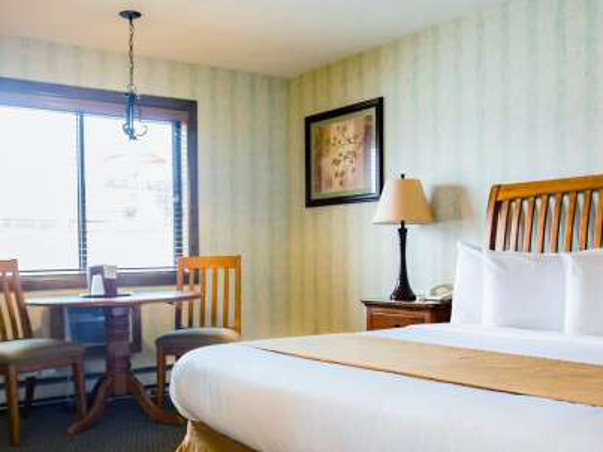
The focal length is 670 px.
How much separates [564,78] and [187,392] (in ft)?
8.49

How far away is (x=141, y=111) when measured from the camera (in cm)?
507

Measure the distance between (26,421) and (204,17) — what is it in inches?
108

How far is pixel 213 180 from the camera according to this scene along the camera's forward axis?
5375 millimetres

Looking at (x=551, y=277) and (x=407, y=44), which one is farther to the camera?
(x=407, y=44)

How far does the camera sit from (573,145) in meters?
3.59

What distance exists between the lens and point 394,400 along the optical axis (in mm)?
1773

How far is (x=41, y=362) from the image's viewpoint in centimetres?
373

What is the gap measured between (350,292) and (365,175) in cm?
88

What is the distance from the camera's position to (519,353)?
243cm

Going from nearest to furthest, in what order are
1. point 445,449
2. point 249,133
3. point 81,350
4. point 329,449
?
point 445,449 < point 329,449 < point 81,350 < point 249,133

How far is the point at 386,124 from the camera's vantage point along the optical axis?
15.8ft

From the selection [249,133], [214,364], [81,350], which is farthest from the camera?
[249,133]

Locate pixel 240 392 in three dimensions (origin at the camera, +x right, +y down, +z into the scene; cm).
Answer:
(-21, 57, 227)

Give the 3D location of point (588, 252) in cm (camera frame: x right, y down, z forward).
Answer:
(134, 12, 307)

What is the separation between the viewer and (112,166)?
16.3ft

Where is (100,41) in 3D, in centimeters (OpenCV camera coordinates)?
(-136, -125, 475)

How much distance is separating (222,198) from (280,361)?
3.19m

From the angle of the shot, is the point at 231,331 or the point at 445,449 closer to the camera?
the point at 445,449

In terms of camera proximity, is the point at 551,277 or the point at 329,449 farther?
the point at 551,277

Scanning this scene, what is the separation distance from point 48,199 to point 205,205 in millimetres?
1154

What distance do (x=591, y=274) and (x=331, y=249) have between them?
2.56 metres

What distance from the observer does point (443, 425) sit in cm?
159
